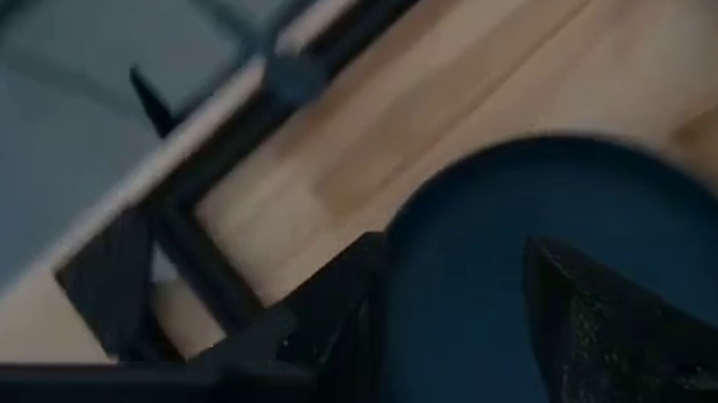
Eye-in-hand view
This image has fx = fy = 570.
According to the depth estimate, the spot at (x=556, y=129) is 28.8 cm from the camera.
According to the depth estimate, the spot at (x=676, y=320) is 6.8 cm from the camera.
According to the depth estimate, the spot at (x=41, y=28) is 138.8 cm from the camera.
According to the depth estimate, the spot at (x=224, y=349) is 6.6 cm from the camera.
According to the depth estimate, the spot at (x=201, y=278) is 31.4 cm from the camera.
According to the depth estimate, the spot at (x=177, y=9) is 130.6 cm from the camera.
